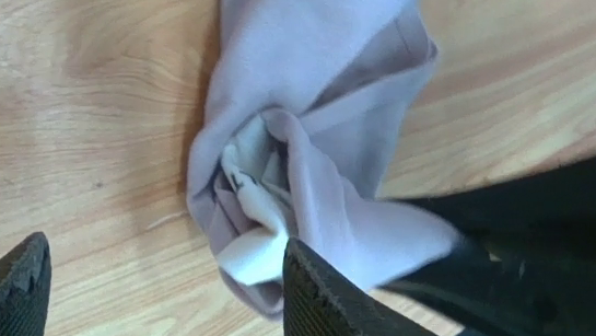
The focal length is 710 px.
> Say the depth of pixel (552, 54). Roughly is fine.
Approximately 35 cm
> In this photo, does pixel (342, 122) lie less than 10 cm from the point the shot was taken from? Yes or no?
No
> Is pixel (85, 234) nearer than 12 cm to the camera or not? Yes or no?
No
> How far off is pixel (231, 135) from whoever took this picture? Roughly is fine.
Approximately 22 cm
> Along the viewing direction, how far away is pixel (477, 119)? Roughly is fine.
Approximately 32 cm
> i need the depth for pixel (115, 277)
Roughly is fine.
Approximately 21 cm
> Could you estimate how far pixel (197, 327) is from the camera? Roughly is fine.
Approximately 24 cm
